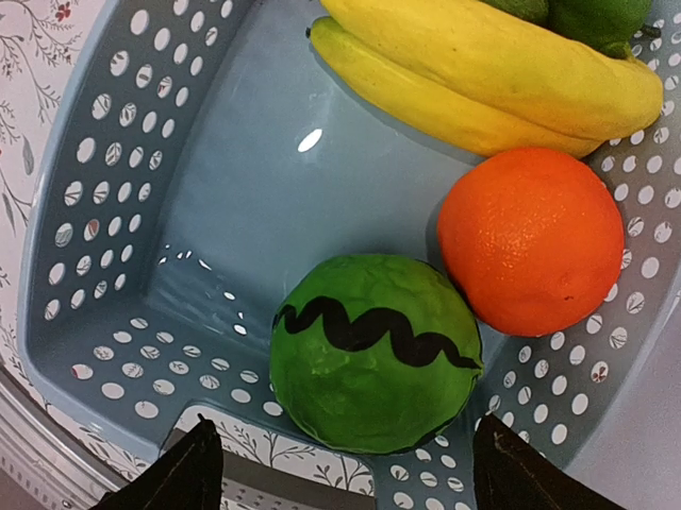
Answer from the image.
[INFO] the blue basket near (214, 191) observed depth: 0.162 m
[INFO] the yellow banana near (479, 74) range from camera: 0.102 m
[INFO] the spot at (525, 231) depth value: 0.104 m
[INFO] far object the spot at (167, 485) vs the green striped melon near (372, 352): The green striped melon near (372, 352)
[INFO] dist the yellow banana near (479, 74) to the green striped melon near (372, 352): 0.093 m
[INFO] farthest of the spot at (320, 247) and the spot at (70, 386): The spot at (320, 247)
